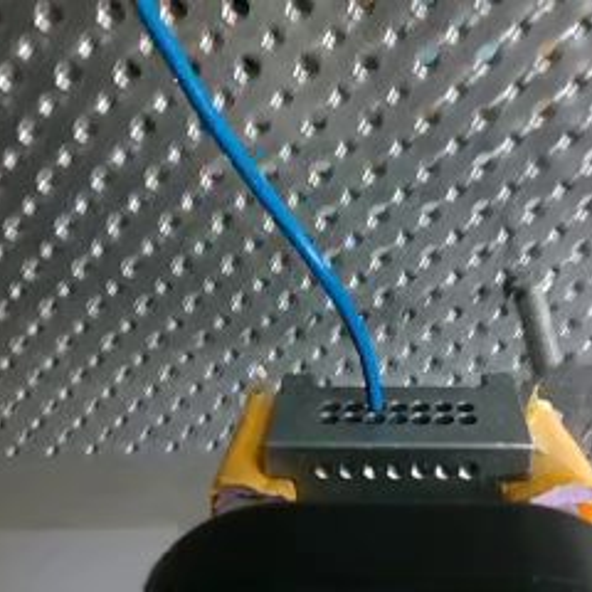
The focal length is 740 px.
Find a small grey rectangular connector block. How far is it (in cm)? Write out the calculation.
Pixel: (437, 450)
Edge pixels: (267, 437), (529, 437)
Span in pixels = 529 - 267 = 262 px
Physical span ≈ 4.1 cm
Distance from the camera = focal length × physical span / span in pixels = 740 × 4.1 / 262 = 11.6 cm
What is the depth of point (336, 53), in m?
0.247
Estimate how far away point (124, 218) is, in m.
0.288
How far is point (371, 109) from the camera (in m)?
0.262
